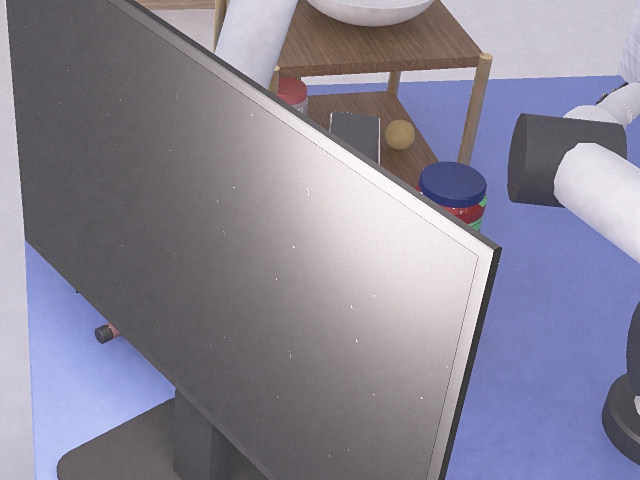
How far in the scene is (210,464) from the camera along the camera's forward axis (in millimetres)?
1003

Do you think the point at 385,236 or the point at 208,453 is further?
the point at 208,453

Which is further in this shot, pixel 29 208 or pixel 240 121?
pixel 29 208

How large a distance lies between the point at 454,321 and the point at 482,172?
0.935m

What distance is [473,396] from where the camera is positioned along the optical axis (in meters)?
1.206

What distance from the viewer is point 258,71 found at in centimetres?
119.1

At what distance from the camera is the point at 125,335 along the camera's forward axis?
102.0 cm

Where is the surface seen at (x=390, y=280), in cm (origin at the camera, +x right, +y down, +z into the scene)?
(4.4, 2.5, 69.1)

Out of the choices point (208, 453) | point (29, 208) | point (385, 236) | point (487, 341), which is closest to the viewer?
point (385, 236)

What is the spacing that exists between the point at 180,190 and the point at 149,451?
0.347 meters

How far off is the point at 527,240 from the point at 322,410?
27.90 inches

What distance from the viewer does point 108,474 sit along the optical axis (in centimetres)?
105.8

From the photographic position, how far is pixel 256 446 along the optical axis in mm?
901

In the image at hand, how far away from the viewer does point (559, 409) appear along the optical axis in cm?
120.3

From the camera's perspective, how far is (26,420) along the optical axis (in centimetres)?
218.6

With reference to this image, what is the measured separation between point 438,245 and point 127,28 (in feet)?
1.059

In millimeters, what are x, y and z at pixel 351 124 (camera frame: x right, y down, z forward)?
(46, -167, 1594)

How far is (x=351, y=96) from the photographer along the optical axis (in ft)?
5.498

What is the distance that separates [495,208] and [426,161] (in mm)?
122

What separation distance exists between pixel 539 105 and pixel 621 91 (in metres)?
0.433

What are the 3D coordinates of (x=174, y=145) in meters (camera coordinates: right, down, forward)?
(-0.110, -0.071, 0.833)

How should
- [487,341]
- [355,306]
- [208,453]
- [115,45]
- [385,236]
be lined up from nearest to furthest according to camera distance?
[385,236]
[355,306]
[115,45]
[208,453]
[487,341]
